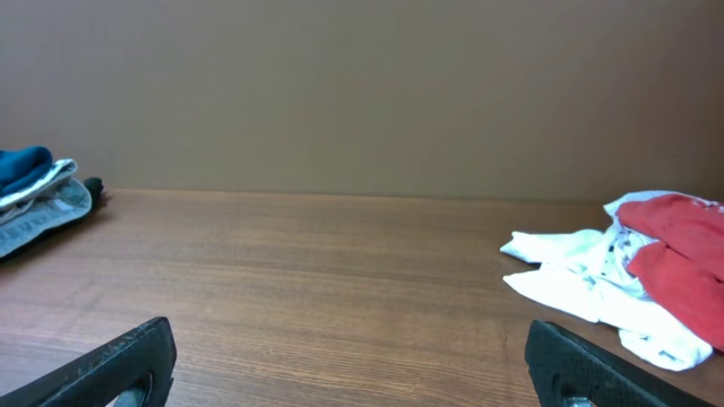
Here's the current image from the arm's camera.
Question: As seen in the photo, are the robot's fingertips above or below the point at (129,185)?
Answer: below

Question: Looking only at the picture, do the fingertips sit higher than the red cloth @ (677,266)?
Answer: no

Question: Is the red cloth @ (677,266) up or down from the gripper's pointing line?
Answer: down

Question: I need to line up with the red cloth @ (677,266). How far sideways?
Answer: right: 33.0 centimeters

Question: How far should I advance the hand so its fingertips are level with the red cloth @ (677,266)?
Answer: 24.7 centimeters

